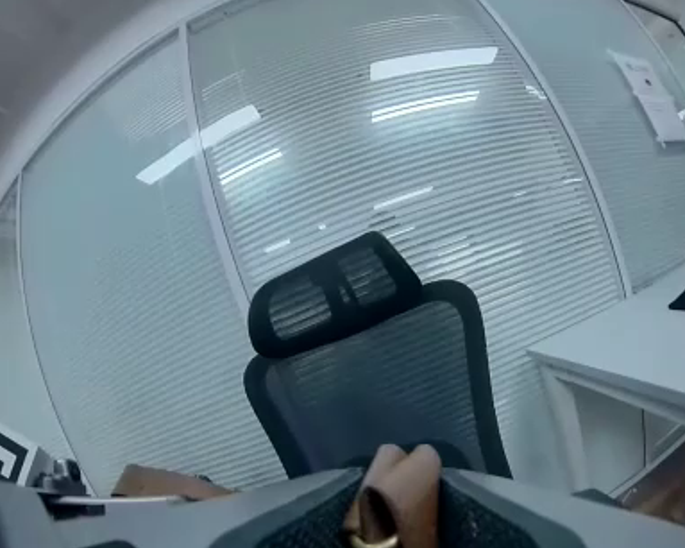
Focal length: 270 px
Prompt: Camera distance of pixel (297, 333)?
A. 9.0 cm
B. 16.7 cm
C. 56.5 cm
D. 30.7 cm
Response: C

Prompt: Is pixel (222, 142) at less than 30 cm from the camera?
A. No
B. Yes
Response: A

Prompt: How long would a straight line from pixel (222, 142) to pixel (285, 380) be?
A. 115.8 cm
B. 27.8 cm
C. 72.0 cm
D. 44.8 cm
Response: C

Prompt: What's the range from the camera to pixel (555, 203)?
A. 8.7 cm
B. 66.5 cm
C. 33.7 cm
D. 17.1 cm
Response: B

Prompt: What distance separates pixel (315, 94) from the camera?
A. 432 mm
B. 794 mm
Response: B

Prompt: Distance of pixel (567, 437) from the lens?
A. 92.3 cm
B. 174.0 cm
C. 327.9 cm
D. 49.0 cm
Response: D

